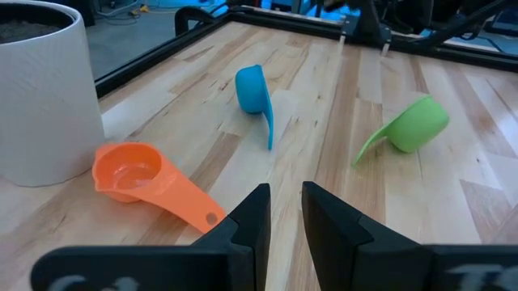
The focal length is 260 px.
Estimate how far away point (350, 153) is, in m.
0.332
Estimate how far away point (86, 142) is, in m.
0.265
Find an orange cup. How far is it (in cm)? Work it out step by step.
Pixel: (135, 174)
Opposite edges: (95, 158), (217, 203)
Apparent span = sqrt((217 - 95)^2 + (203 - 158)^2) = 130 px
Real span: about 12.2 cm
Distance from the camera = focal length * real span / apparent span = 260 * 12.2 / 130 = 24.4 cm
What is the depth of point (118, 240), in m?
0.222
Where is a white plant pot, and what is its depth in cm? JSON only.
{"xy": [51, 124], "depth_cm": 22.5}
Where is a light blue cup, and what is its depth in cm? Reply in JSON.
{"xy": [251, 81], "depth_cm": 34.3}
